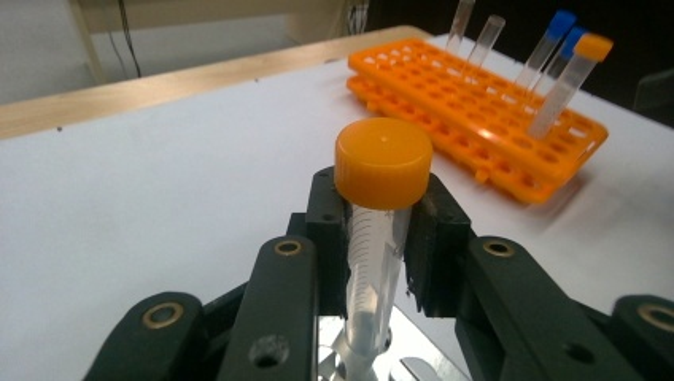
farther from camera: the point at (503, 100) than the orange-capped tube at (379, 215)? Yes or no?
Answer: Yes.
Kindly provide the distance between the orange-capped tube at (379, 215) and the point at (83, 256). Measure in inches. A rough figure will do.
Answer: Approximately 9 inches.
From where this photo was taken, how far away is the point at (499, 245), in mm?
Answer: It's roughly 74 millimeters from the lens.
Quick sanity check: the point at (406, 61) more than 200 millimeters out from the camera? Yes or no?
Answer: Yes.
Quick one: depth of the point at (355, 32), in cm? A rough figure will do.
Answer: I'd estimate 184 centimeters.
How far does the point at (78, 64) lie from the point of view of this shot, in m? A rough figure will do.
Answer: Roughly 1.75 meters from the viewpoint.
